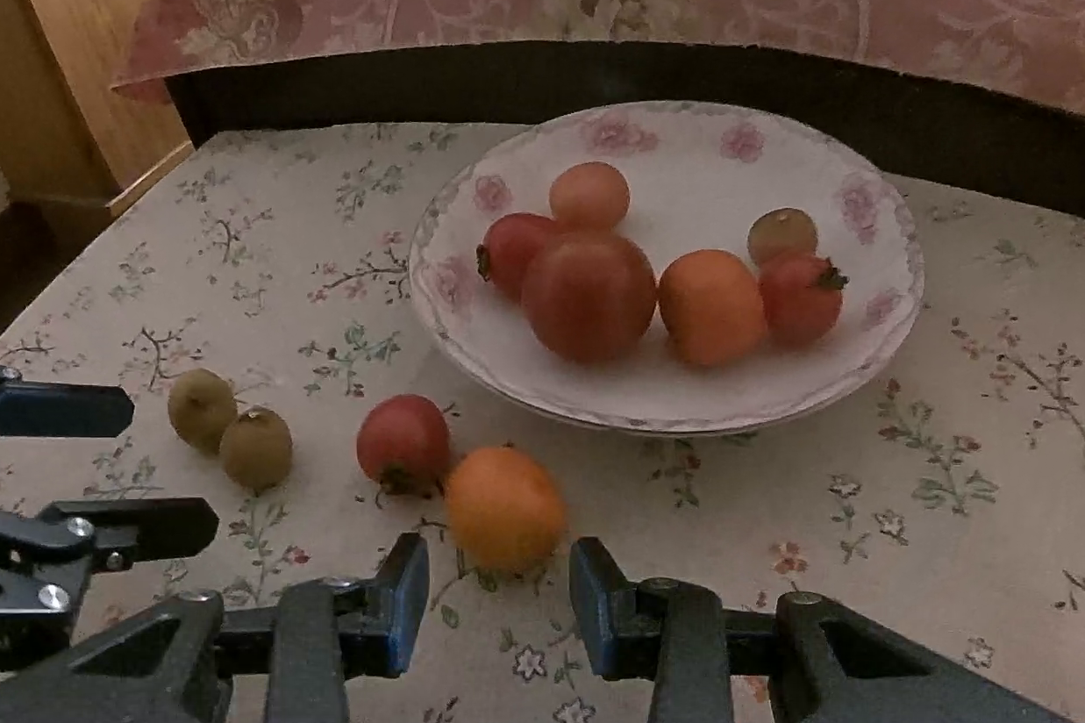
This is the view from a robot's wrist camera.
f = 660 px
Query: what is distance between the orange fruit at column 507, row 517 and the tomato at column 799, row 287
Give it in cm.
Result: 11.1 centimeters
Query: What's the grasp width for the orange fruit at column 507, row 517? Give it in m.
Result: 0.034 meters
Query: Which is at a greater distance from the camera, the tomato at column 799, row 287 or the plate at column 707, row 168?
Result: the plate
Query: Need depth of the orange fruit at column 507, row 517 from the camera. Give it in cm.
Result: 16.6 centimeters
